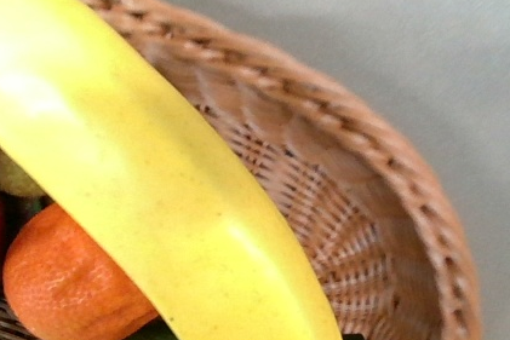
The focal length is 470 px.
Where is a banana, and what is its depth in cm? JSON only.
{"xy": [104, 134], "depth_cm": 9.3}
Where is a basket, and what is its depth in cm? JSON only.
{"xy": [368, 211], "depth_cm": 23.2}
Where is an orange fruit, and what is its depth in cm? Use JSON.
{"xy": [67, 292], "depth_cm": 19.4}
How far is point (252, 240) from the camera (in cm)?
10.3
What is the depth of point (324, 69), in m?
0.234
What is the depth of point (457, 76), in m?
0.232
